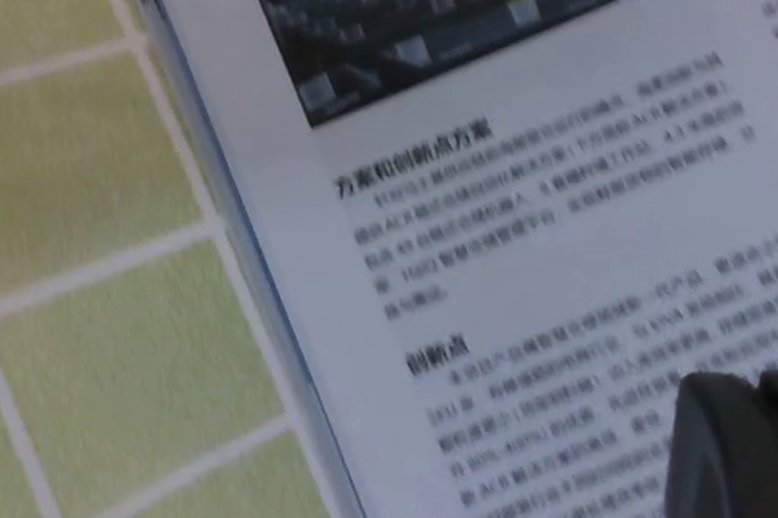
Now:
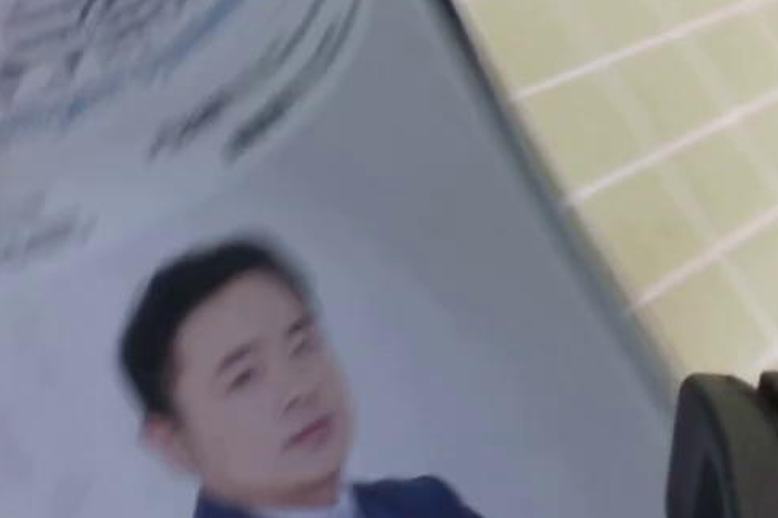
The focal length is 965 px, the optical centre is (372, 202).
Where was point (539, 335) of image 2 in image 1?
out of view
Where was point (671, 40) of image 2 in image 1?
out of view
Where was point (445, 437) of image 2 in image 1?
out of view
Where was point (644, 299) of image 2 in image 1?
out of view
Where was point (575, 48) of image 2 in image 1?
out of view
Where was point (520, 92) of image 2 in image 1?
out of view
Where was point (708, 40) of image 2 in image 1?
out of view
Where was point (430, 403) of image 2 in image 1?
out of view
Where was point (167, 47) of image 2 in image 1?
out of view
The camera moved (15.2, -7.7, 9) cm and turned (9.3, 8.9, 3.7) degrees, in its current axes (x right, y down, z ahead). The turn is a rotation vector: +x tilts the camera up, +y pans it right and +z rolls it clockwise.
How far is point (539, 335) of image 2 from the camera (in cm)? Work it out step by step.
Match in image 1: out of view, so can't triangulate
Estimated depth ≈ 33.1 cm
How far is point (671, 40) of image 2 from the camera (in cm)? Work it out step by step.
Match in image 1: out of view, so can't triangulate
Estimated depth ≈ 44.3 cm
